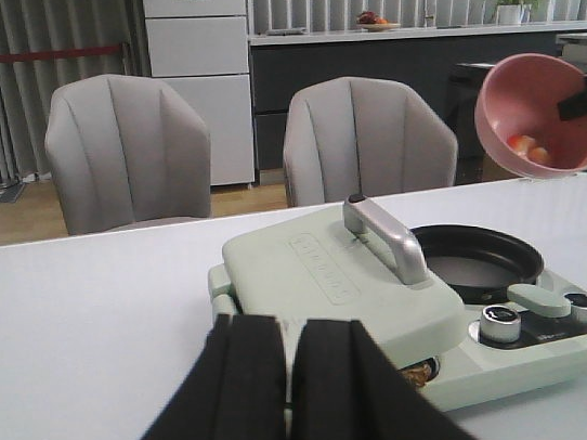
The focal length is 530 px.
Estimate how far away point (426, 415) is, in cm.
7.6
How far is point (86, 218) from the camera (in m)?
1.603
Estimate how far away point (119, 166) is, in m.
1.693
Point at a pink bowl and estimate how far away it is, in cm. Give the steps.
Position in the image: (524, 87)
Edges: (544, 55), (544, 177)
Span in the image = 177 - 55 = 122 px
True span ≈ 12.7 cm
Distance from the camera = focal length * true span / span in the image = 530 * 12.7 / 122 = 55.2 cm
